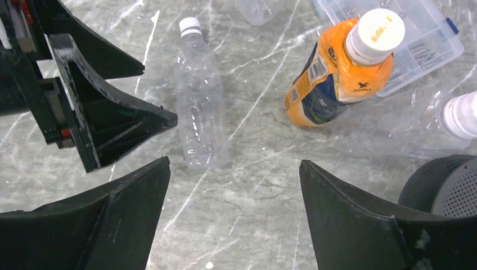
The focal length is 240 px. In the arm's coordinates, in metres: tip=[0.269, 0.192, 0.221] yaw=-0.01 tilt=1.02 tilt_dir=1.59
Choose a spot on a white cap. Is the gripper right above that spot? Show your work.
White cap: pixel (374, 37)
Spot straight below the gripper: (246, 168)
Gap right in the image ~ 0.089 m
Gap up in the image ~ 0.079 m
Image right, in the arm's axes = (cos(yaw), sin(yaw)) = (cos(-0.01), sin(-0.01)) = (1.000, -0.010)
Image up, in the arm's axes = (-sin(yaw), cos(yaw)) = (0.010, 1.000)
Move = gap right * image right + gap up * image up = 0.089 * (1.000, -0.010) + 0.079 * (0.010, 1.000) = (0.090, 0.078) m
New position = tip + move = (0.269, 0.192) + (0.090, 0.078) = (0.359, 0.270) m
Length of the move = sqrt(0.090**2 + 0.078**2) = 0.119 m
Lined up (within 0.02 m)? 0.119 >= 0.02, so no
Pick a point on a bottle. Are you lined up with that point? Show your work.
Bottle: pixel (345, 74)
Spot straight below the gripper: (246, 168)
Gap right in the image ~ 0.079 m
Gap up in the image ~ 0.066 m
Image right, in the arm's axes = (cos(yaw), sin(yaw)) = (cos(-0.01), sin(-0.01)) = (1.000, -0.010)
Image up, in the arm's axes = (-sin(yaw), cos(yaw)) = (0.010, 1.000)
Move = gap right * image right + gap up * image up = 0.079 * (1.000, -0.010) + 0.066 * (0.010, 1.000) = (0.080, 0.065) m
New position = tip + move = (0.269, 0.192) + (0.080, 0.065) = (0.349, 0.257) m
Length of the move = sqrt(0.080**2 + 0.065**2) = 0.103 m
Lined up (within 0.02 m)? 0.103 >= 0.02, so no
